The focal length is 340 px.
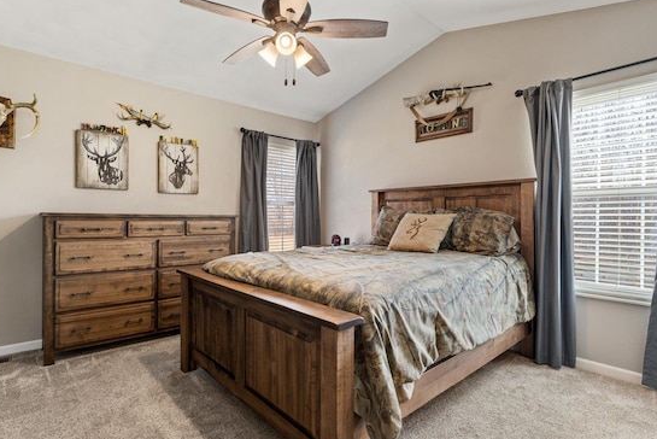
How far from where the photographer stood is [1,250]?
8.92 feet

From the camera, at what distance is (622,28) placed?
2.61 m

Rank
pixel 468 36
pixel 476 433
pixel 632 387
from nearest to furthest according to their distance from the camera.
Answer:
pixel 476 433 → pixel 632 387 → pixel 468 36

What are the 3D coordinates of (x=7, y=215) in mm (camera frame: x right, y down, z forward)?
(-2679, -36, 2741)

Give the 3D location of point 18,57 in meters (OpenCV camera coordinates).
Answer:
(-2.61, -1.36, 2.78)

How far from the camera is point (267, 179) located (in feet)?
14.7

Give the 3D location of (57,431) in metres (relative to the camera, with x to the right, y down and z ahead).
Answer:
(-1.44, 1.12, 1.75)

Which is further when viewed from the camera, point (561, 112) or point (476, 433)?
point (561, 112)

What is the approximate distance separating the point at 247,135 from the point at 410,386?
349cm

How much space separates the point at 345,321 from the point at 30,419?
6.44ft

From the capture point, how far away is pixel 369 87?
4397 mm

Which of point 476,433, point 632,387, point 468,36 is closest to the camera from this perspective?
point 476,433

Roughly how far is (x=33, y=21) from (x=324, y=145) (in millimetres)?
3352

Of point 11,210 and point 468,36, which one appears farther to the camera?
point 468,36

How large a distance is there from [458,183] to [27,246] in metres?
3.96

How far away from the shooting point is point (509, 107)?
318 centimetres

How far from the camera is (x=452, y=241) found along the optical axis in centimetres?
300

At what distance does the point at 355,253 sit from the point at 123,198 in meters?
2.37

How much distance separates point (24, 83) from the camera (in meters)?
2.81

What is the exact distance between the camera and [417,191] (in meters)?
3.75

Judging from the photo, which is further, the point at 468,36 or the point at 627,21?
the point at 468,36

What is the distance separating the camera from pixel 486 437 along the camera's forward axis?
182cm

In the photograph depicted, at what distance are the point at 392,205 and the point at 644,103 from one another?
7.15 feet
